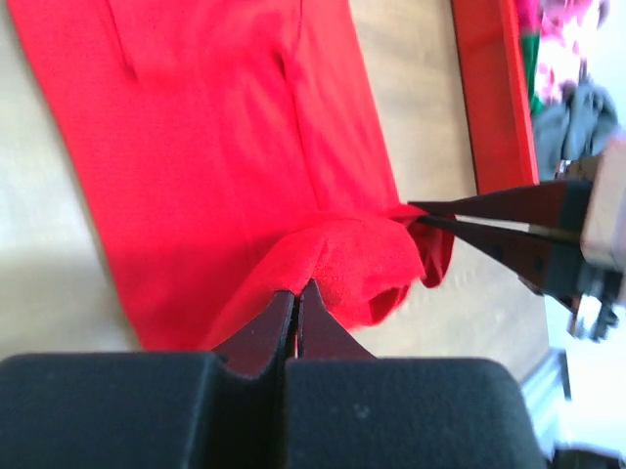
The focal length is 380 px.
Let me know the depth of the surface at (28, 207). Reply in plain English. Answer: The camera sees the surface at (28, 207) at a depth of 18.9 cm.
Of the surface at (266, 353) and the surface at (381, 46), which has the smaller depth? Reply in plain English. Answer: From the camera's viewpoint, the closer of the surface at (266, 353) and the surface at (381, 46) is the surface at (266, 353).
What's the camera depth reading for the surface at (461, 133)? Reply in plain English. Answer: The surface at (461, 133) lies at roughly 49.3 cm from the camera.
How far does the camera sit from the surface at (438, 126)? Reply in plain English. Answer: The range from the camera to the surface at (438, 126) is 45.6 cm.
how far between the surface at (28, 207) and the surface at (381, 46)
Reply in plain English. Answer: distance from the surface at (28, 207) to the surface at (381, 46) is roughly 34.4 cm
Quick one: depth of the surface at (329, 316)? Reply in plain English. Answer: Along the camera's viewing axis, the surface at (329, 316) is 10.4 cm out.
Work out how far the surface at (294, 172) is from the camera's viewpoint. Reply in plain English. Answer: Measured from the camera, the surface at (294, 172) is 29.6 cm away.
Find the distance between the surface at (294, 172) and the surface at (329, 316). Reply in plain English. Answer: From the surface at (294, 172) to the surface at (329, 316) it is 20.6 cm.
